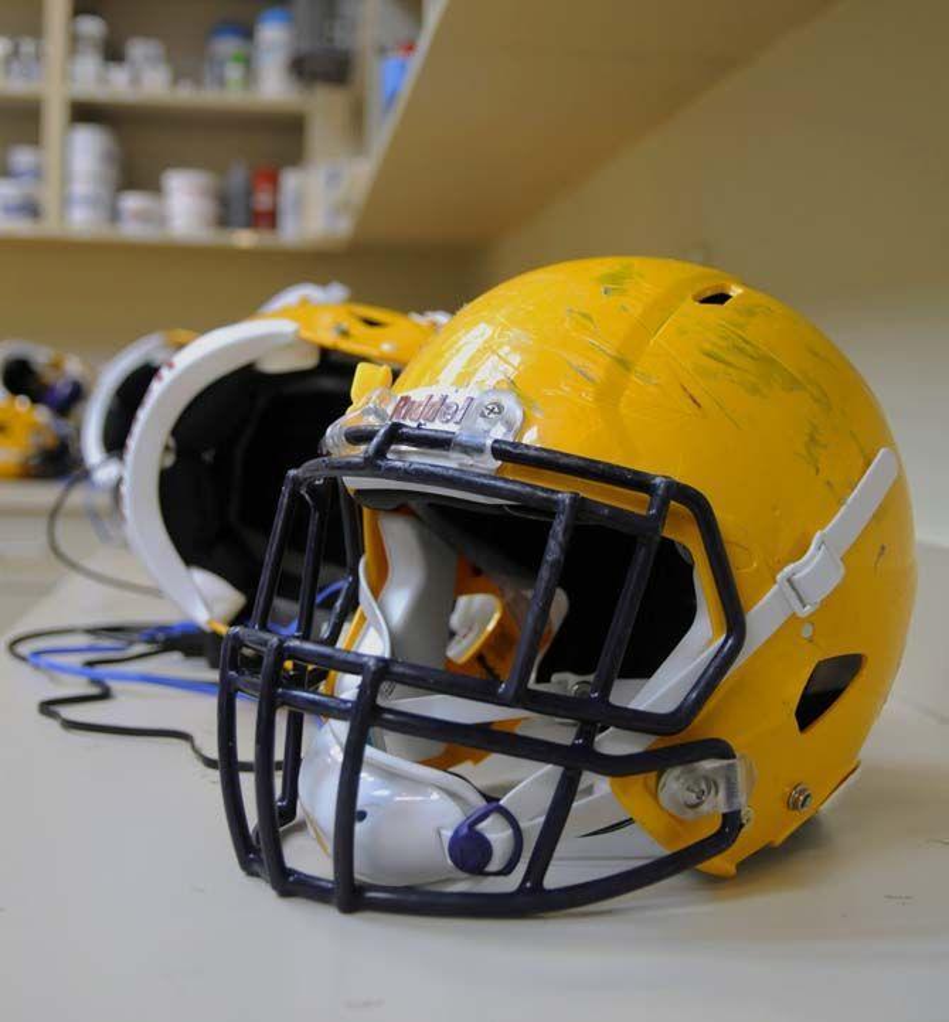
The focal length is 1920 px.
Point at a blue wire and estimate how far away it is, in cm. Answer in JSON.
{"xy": [143, 636], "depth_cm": 120.5}
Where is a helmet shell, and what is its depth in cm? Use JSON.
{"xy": [747, 462], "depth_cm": 79.8}
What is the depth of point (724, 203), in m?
1.26
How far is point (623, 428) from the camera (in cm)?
79.2
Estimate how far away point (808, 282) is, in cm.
115.9
